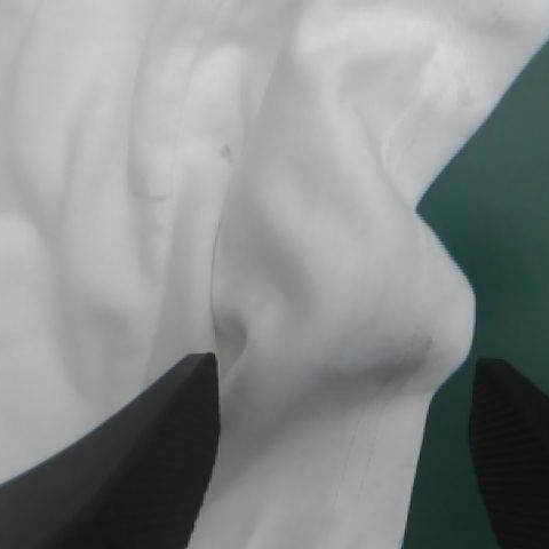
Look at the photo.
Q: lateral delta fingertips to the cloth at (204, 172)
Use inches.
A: From here, 1.4 inches left.
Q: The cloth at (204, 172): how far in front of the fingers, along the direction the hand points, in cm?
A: Approx. 3.7 centimeters.
